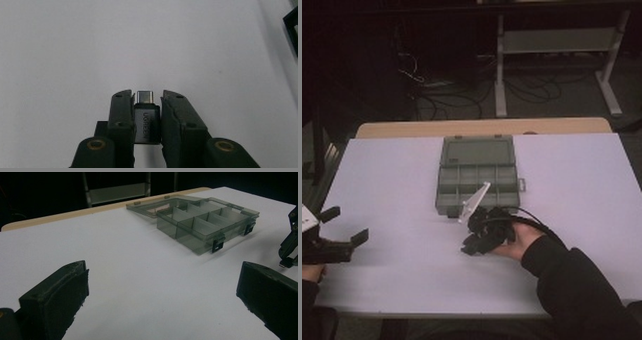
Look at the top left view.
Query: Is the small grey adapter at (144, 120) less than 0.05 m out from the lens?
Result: no
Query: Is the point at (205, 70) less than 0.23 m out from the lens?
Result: yes
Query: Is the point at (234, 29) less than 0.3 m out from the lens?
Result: yes
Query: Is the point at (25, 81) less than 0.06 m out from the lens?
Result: no
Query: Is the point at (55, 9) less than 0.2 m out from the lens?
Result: yes
